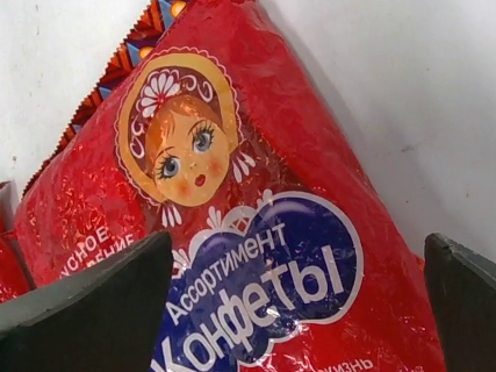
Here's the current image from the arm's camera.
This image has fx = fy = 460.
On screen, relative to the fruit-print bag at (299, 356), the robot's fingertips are higher.
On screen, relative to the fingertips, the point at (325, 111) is higher.
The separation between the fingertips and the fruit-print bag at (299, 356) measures 48 mm.
